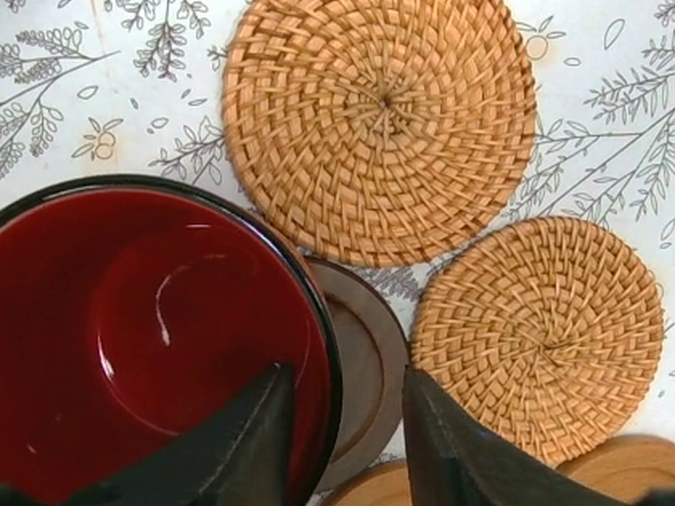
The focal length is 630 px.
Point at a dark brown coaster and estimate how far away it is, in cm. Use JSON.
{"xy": [367, 371], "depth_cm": 22.8}
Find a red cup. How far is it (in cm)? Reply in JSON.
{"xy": [110, 336], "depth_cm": 17.8}
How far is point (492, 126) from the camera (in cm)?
21.6
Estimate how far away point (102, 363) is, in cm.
17.7
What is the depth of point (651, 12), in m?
0.223
